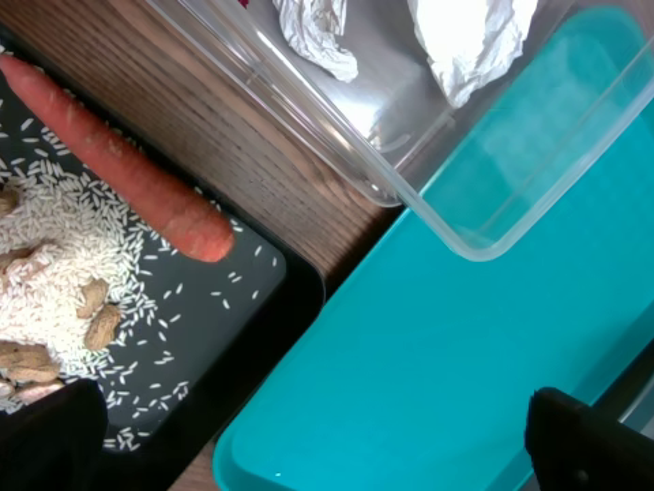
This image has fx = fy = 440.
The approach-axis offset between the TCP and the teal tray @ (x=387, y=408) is 18.1 cm.
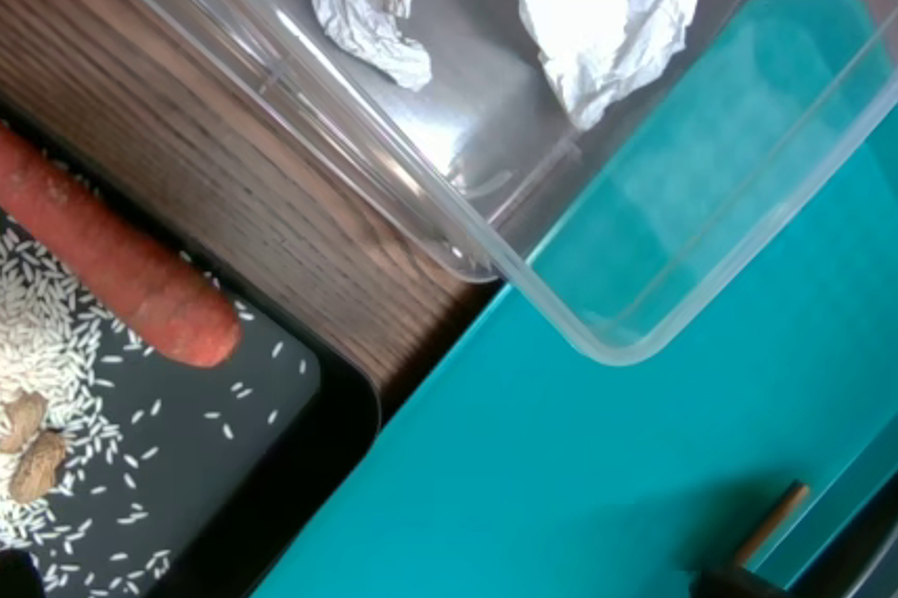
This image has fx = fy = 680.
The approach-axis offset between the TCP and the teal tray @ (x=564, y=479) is 20.1 cm.
